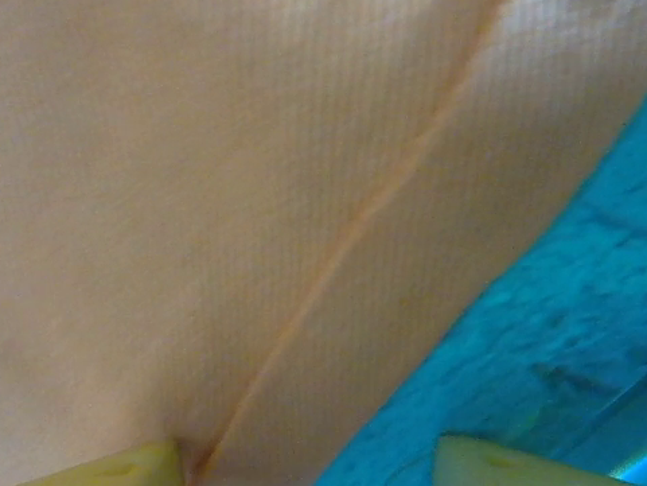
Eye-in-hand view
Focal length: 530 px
* **the surface at 398,400/the surface at 444,89 farther from lens:** the surface at 398,400
* **3D dist the surface at 166,311 to the surface at 444,89:** 2.0 inches
* **viewer distance to the surface at 139,249:** 3.0 inches
